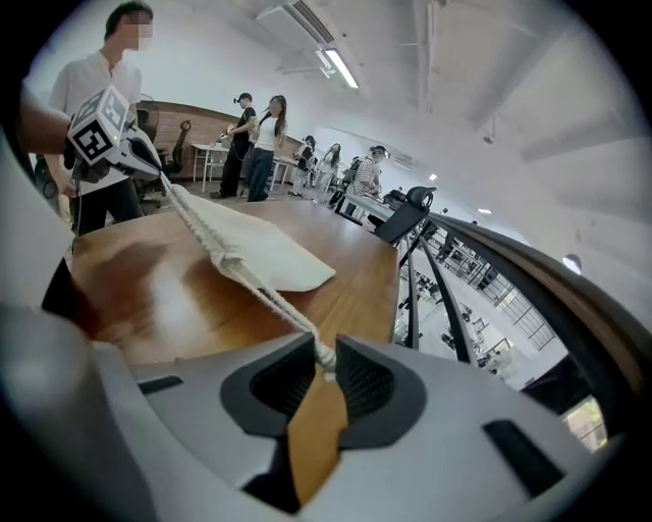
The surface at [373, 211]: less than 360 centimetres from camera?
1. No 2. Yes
2. Yes
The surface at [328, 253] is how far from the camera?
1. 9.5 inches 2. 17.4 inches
2. 17.4 inches
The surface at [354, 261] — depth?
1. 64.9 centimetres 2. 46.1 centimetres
2. 46.1 centimetres
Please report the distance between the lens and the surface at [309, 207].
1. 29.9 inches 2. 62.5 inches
1. 29.9 inches
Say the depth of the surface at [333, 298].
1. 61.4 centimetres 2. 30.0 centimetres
2. 30.0 centimetres
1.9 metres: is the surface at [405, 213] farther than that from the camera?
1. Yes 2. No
2. No
